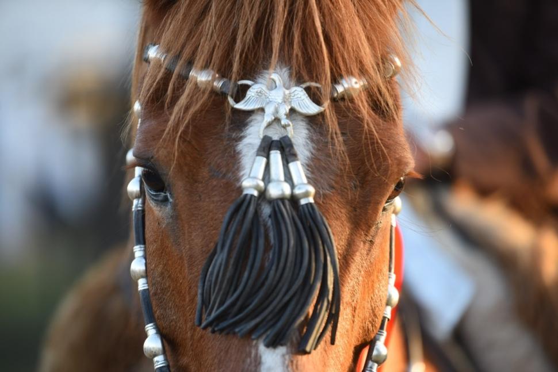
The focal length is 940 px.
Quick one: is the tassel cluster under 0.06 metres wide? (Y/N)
N.

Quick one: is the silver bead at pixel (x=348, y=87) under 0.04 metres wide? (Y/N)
Y.

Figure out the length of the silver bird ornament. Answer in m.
0.077 metres.

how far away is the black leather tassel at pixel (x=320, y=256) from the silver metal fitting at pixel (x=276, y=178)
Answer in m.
0.071 metres.

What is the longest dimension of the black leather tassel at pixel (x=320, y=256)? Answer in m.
0.169 metres.

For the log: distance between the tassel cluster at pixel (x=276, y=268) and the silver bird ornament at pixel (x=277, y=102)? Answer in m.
0.144 metres.

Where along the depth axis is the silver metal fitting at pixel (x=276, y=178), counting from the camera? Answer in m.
0.754 metres.

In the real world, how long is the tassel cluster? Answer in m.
0.164 metres.

